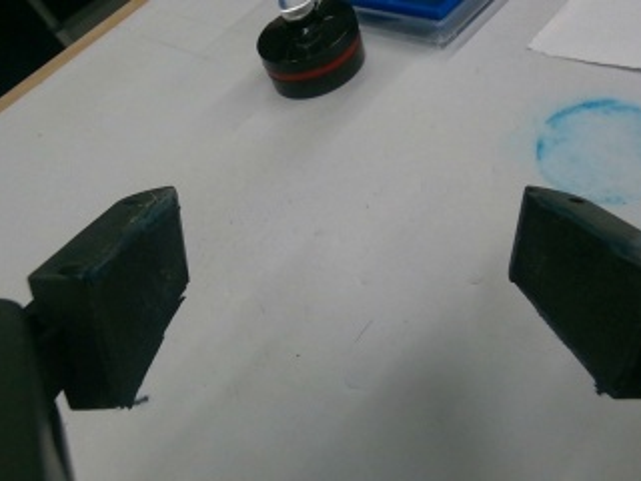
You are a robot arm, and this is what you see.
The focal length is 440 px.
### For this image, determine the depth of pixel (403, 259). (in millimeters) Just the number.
151

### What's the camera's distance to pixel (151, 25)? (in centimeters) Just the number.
35.4

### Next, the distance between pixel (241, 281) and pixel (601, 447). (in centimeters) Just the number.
12.4

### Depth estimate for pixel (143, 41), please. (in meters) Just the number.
0.342

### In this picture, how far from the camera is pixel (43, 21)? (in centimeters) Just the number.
138.1

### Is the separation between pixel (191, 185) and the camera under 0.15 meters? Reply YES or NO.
NO

